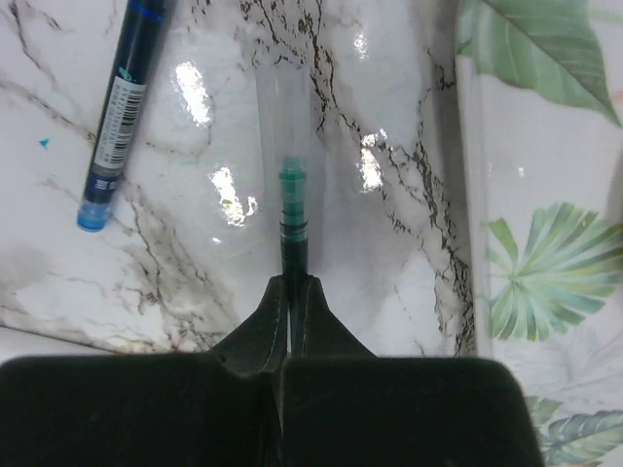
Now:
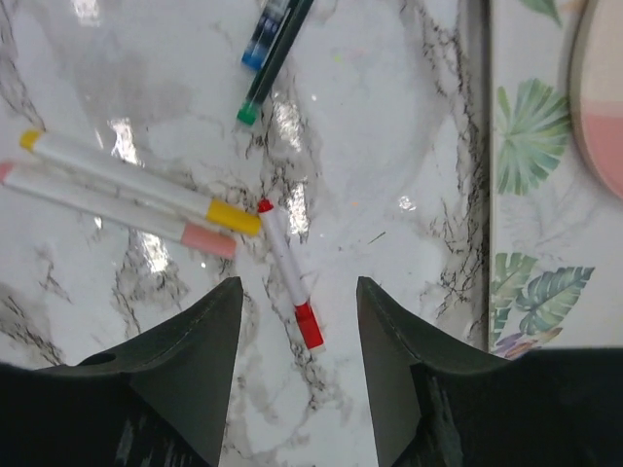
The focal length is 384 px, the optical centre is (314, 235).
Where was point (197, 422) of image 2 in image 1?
on the gripper
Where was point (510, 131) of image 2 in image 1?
[518, 272]
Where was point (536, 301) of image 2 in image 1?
[562, 438]
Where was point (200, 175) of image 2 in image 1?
[93, 333]
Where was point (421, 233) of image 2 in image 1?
hidden
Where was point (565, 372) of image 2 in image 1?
on the gripper
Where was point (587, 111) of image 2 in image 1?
out of view
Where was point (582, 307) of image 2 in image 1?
out of view
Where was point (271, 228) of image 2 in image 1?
hidden
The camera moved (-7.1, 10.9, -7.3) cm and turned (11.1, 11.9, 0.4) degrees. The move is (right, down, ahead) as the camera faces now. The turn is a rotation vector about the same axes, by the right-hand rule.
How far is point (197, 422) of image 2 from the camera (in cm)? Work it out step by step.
Same point in image 1: it moves with the camera, so can't triangulate
Depth by eye ≈ 9.2 cm
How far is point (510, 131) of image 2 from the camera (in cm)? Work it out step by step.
Same point in image 1: (518, 272)
Lens distortion: small
With the camera's turn undone = (518, 272) rotated by (-11.1, -11.9, -0.4) degrees = (430, 342)
Shift in y = 342 - 131 = 211 px
Pixels from centre = 342 - 235 = 107 px
Depth = (focal length * move down - pixels from centre * move ahead) / shift = (384 * 10.9 - 107 * (-7.3)) / 211 = (4185.6 - (-781.1)) / 211 = 4966.7 / 211 = 23.5 cm
